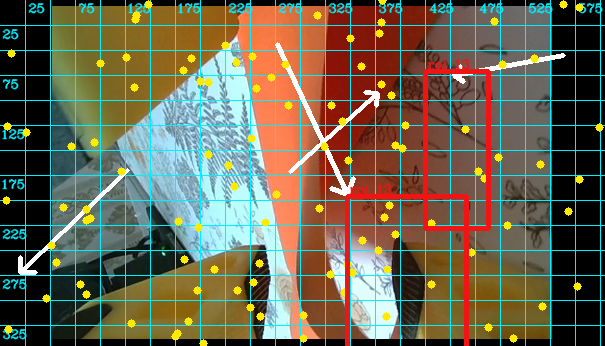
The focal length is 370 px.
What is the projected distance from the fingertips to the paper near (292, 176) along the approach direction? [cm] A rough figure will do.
4 centimeters
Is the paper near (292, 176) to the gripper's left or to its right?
Left
